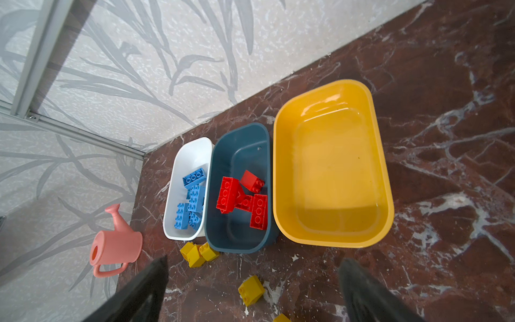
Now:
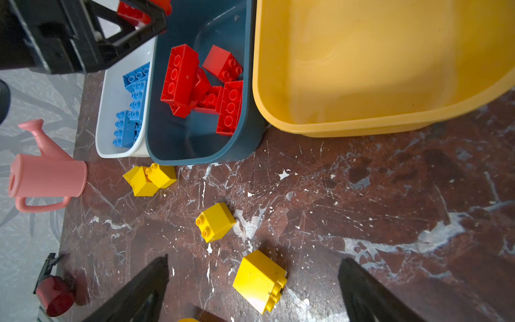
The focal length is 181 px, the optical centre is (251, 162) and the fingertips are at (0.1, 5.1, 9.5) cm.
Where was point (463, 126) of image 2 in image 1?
[388, 237]
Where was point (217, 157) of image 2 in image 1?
[255, 250]
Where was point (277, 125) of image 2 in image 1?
[288, 238]
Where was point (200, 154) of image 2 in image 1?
[239, 240]
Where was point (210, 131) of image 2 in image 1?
[244, 221]
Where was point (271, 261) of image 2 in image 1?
[291, 321]
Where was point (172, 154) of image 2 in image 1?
[219, 238]
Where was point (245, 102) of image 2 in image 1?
[269, 217]
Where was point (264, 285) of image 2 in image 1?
out of view
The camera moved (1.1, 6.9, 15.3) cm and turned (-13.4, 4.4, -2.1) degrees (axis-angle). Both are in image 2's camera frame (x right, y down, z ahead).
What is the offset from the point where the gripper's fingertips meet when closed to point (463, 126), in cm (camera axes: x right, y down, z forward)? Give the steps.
Same point in image 1: (388, 237)
Lens distortion: small
With the camera's turn undone = (388, 237) rotated by (13.4, -4.4, 2.1) degrees = (358, 193)
Shift in x = 358 - 463 = -105 px
Pixels from centre = 358 - 251 = 107 px
Depth = (focal length · move right - pixels from centre · move ahead) / shift = (181 · 1.1 - 107 · 15.3) / (-105) = (199.1 - 1637.1) / (-105) = -1438 / (-105) = 13.7 cm
Right of the camera ≈ 16.1 cm
Down from the camera ≈ -2.5 cm
From the fingertips = (right, down, depth) - fingertips = (16.1, -2.5, 13.7) - (0.1, 5.1, 9.5) = (16.0, -7.6, 4.2) cm
Between the fingers? no
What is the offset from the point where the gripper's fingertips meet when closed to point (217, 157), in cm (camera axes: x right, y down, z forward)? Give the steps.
Same point in image 1: (255, 250)
Lens distortion: small, but non-square pixels can throw off triangulation
Depth ≈ 17.6 cm
Right of the camera = (x - centre x) · depth / focal length = (217 - 251) · 17.6 / 181 = -3.3 cm
Down from the camera = (y - centre y) · depth / focal length = (157 - 162) · 17.6 / 181 = -0.5 cm
From the fingertips = (right, down, depth) - fingertips = (-3.3, -0.5, 17.6) - (0.1, 5.1, 9.5) = (-3.4, -5.6, 8.1) cm
Between the fingers? no
